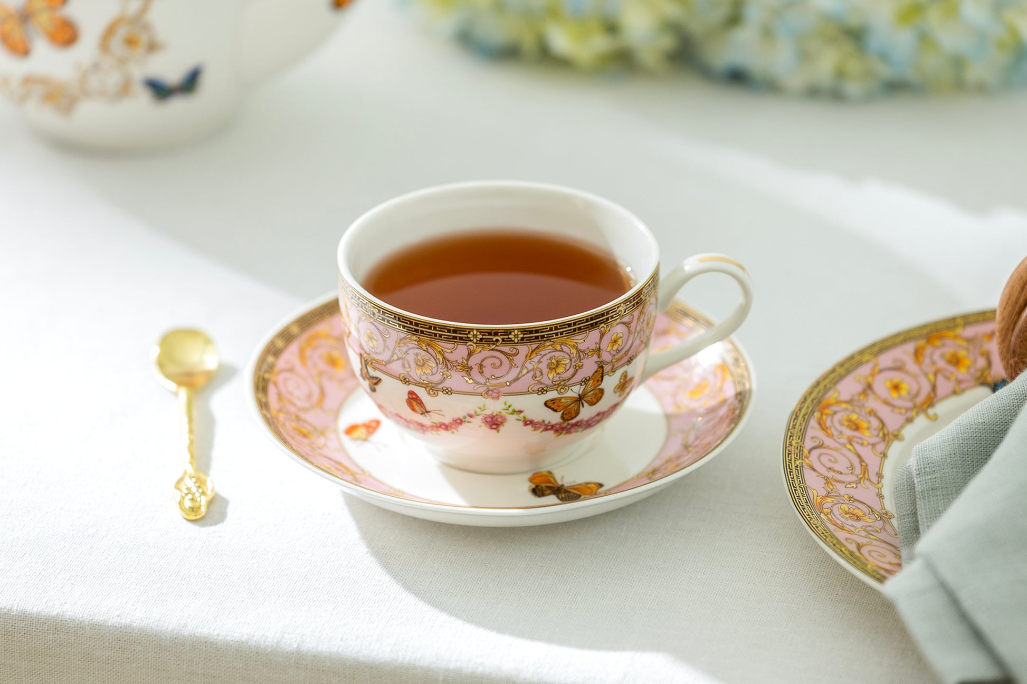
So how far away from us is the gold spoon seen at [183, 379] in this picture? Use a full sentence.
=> The range from the camera to the gold spoon seen at [183, 379] is 0.460 meters.
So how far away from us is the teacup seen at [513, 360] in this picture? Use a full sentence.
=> The range from the camera to the teacup seen at [513, 360] is 0.383 meters.
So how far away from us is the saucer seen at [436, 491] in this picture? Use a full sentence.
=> The range from the camera to the saucer seen at [436, 491] is 0.406 meters.
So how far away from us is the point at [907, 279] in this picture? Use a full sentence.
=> The range from the camera to the point at [907, 279] is 0.530 meters.
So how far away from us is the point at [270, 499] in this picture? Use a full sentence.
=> The range from the camera to the point at [270, 499] is 0.414 meters.
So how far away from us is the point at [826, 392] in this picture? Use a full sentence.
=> The range from the camera to the point at [826, 392] is 0.425 meters.
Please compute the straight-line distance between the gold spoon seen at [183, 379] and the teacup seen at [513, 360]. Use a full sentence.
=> Going straight from the gold spoon seen at [183, 379] to the teacup seen at [513, 360] covers 0.131 meters.
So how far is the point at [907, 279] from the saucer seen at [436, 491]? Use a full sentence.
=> The actual distance between the point at [907, 279] and the saucer seen at [436, 491] is close to 0.219 meters.
